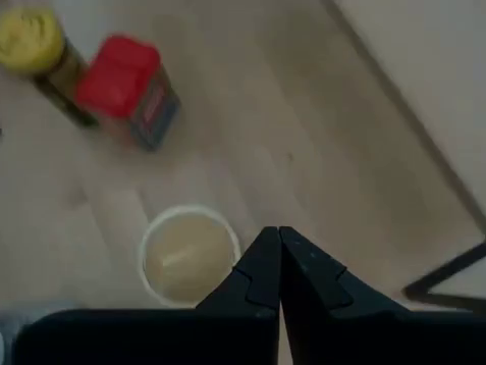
Question: Is the lid at (112, 88) on the gripper's right or left side?
Answer: Left

Question: For the gripper to line up with the lid at (112, 88), what vertical move in the end effector's frame is needed?
Answer: Up: 3.5 centimeters

Question: How far in the gripper's pointing direction does the lid at (112, 88) lie beyond the fingertips?
Answer: 15.8 centimeters

